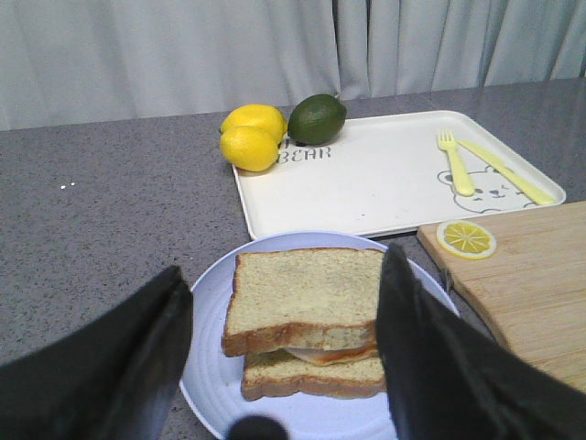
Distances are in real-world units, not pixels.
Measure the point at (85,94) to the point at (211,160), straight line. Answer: Close to 0.233 m.
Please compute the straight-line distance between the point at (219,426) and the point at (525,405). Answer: 0.276 m
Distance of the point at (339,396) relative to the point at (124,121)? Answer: 0.551 m
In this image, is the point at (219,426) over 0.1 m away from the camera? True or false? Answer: true
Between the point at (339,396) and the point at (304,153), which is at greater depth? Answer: The point at (304,153) is farther.
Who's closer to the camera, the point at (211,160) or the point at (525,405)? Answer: It's the point at (525,405).
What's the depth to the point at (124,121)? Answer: Somewhere near 0.708 m.
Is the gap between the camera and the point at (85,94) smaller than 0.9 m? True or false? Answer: true
